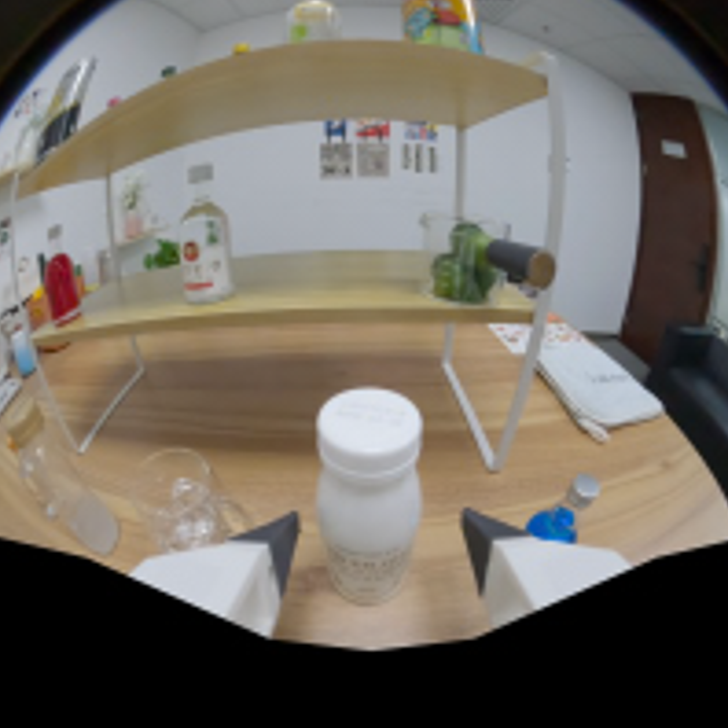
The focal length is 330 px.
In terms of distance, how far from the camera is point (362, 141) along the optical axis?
1.59m

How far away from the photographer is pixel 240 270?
0.29m

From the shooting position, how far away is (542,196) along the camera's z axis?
1.75 metres

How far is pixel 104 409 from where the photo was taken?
1.121 ft

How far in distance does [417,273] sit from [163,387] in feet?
1.23

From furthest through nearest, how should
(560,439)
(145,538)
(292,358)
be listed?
(292,358)
(560,439)
(145,538)

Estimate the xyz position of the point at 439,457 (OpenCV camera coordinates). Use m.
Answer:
(0.073, 0.091, 0.296)

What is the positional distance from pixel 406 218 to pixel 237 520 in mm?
1975

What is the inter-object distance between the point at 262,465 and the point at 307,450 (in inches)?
1.83

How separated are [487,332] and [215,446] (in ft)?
1.54

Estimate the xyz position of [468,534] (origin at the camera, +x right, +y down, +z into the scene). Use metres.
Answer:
(0.043, 0.070, 0.114)

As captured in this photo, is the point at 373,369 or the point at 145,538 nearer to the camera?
the point at 145,538

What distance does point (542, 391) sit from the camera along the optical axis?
0.39m

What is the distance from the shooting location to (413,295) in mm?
210

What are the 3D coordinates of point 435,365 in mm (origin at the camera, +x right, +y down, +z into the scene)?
(101, 3, 447)

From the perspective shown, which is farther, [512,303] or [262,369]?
[262,369]

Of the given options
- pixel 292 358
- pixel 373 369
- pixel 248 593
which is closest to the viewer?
pixel 248 593

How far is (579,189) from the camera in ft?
5.58

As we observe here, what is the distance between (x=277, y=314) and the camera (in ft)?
0.62

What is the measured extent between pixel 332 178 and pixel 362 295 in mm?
1855

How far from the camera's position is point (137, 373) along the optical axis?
16.46 inches

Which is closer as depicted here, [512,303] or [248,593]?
[248,593]

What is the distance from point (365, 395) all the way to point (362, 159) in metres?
1.97
